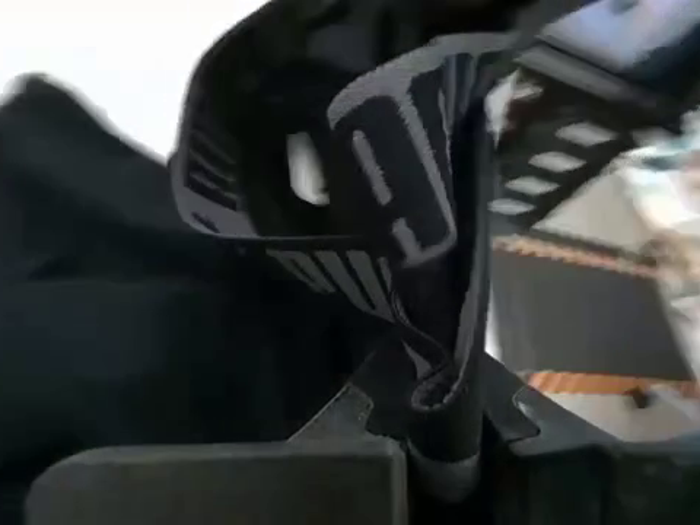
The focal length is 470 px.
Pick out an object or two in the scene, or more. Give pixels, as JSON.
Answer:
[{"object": "grey-lettered elastic waistband", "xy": [376, 191]}]

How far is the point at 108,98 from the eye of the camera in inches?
10.35

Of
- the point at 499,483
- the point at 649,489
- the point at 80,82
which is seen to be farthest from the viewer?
the point at 80,82

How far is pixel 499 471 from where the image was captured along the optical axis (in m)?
0.059

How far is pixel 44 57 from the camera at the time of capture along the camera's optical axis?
26.7 cm

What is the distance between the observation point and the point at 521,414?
0.063 meters

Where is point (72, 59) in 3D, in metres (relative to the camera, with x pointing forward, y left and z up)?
(0.271, 0.154, 0.113)

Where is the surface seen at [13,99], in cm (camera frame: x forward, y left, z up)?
(23.9, 16.3, 7.9)

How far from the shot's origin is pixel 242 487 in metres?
0.036

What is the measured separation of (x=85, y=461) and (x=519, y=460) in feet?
0.142

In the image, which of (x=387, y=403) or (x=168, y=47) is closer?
(x=387, y=403)

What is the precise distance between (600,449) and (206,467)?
31 millimetres

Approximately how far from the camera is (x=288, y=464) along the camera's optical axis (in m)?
0.035

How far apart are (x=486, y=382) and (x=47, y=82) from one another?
280 millimetres

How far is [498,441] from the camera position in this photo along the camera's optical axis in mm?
59

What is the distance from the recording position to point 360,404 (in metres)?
0.068

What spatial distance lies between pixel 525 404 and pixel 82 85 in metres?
0.284

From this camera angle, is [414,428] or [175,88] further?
[175,88]
